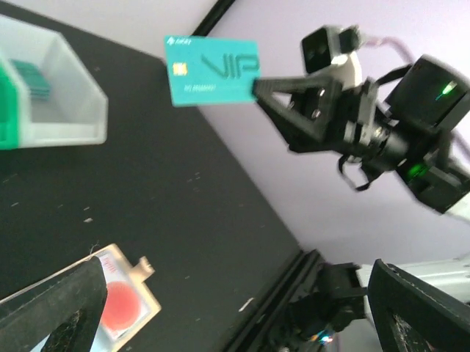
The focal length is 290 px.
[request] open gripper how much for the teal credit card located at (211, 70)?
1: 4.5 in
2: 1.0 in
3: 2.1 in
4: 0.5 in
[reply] 3
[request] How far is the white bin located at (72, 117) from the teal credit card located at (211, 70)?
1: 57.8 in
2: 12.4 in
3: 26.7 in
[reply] 2
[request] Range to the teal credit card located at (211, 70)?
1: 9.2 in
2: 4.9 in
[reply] 1
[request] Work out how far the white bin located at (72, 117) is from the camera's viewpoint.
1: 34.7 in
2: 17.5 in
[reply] 2
